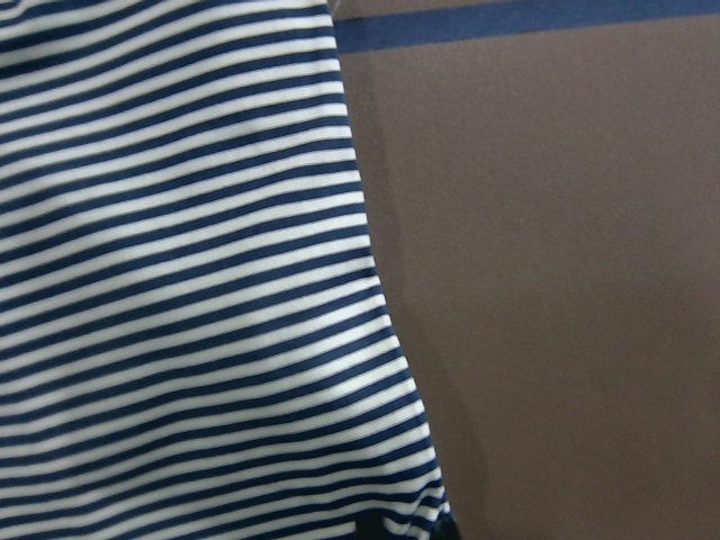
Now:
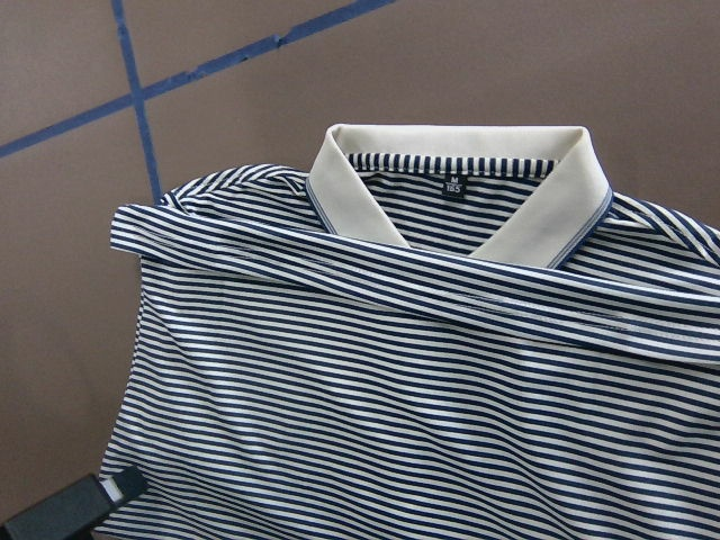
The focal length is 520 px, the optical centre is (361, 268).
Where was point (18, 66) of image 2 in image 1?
out of view
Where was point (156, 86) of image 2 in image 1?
out of view
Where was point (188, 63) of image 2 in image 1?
out of view
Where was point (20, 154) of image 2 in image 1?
out of view
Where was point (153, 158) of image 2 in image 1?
out of view
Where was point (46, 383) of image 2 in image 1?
out of view
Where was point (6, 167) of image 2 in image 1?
out of view
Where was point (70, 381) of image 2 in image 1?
out of view
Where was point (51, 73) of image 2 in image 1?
out of view
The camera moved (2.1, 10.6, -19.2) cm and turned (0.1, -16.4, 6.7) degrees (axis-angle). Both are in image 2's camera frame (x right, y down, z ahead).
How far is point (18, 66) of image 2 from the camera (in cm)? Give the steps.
Same point in image 1: out of view, so can't triangulate
Depth ≈ 43.4 cm
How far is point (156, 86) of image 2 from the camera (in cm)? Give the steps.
Same point in image 1: out of view, so can't triangulate
Depth ≈ 39.3 cm
